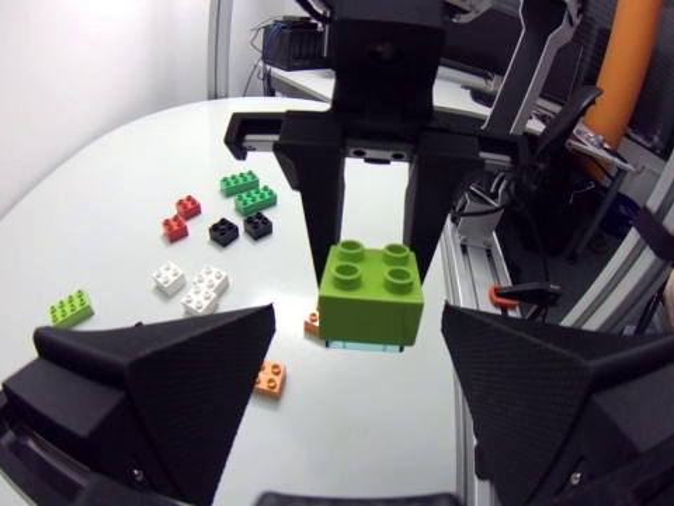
**Question:** For this image, determine the depth of the point at (273,73). Give it in cm. Return JSON.
**Answer:** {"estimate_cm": 124.6}

**Question:** How far into the scene is the point at (313,92), counting from the camera? Give it in cm. Return JSON.
**Answer:** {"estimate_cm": 104.8}

**Question:** Which is closer to the camera if you compare the point at (416,193) and the point at (590,160)? Return JSON.
**Answer:** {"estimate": "point at (416,193)"}

**Question:** is the point at (368,193) further away than 40 centimetres from cam
Return JSON.
**Answer:** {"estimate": true}

**Question:** Based on this photo, what's the distance between the point at (416,193) and the point at (273,73)? Give it in cm. Return JSON.
**Answer:** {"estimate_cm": 139.1}

**Question:** Of the two, the point at (464,439) and the point at (382,73), which is closest to the camera? Return JSON.
**Answer:** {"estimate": "point at (382,73)"}

